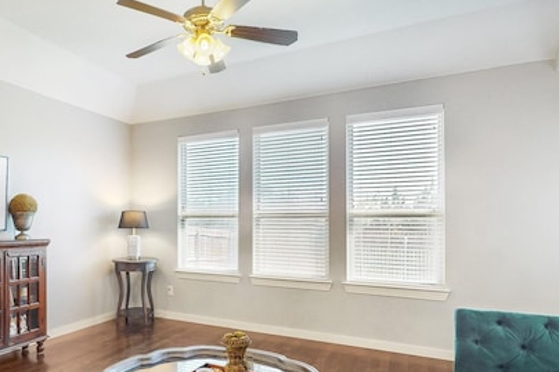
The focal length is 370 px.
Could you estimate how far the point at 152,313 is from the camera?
14.7ft

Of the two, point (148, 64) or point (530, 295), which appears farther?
point (148, 64)

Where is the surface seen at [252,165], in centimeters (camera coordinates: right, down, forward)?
(-32, -22, 439)

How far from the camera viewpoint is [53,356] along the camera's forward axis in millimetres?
3344

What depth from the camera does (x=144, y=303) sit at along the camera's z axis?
175 inches

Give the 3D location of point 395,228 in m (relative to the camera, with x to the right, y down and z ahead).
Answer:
(1.17, 0.45, 3.70)

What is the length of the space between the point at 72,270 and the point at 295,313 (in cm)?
266

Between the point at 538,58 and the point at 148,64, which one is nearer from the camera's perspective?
the point at 538,58

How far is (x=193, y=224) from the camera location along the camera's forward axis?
15.5 feet

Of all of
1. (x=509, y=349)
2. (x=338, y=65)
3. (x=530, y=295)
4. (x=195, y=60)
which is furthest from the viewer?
(x=338, y=65)

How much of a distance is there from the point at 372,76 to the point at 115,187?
3493mm

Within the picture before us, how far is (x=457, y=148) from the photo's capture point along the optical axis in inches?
139

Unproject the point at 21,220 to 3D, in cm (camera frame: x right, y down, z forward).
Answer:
(-253, 35, 354)

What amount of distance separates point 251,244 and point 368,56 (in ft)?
7.83

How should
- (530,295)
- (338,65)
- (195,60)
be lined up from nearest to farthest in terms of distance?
(195,60) < (530,295) < (338,65)

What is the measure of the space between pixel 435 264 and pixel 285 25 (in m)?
2.65

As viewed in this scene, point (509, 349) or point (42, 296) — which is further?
point (42, 296)

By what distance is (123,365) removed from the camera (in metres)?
2.04

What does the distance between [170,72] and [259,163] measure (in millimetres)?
1510

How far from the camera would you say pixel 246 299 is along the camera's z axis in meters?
4.28

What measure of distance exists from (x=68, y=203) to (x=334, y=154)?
3115 millimetres

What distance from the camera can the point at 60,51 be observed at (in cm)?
388

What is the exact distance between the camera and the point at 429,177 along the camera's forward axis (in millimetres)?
3611
